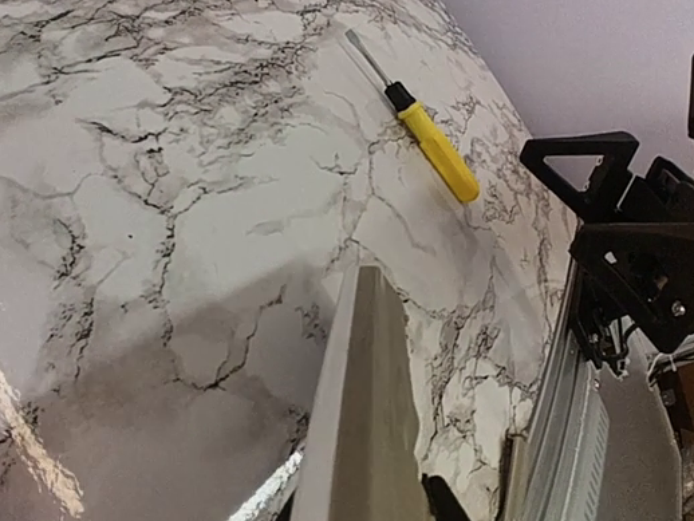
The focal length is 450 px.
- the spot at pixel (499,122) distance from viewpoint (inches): 19.3
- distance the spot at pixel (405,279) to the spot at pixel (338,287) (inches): 2.0
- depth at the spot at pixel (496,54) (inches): 23.8
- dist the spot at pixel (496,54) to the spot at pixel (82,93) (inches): 24.2
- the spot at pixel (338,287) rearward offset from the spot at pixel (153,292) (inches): 2.4
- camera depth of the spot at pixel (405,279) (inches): 9.1
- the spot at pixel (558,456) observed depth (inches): 11.0
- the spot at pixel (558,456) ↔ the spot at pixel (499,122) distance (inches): 14.5
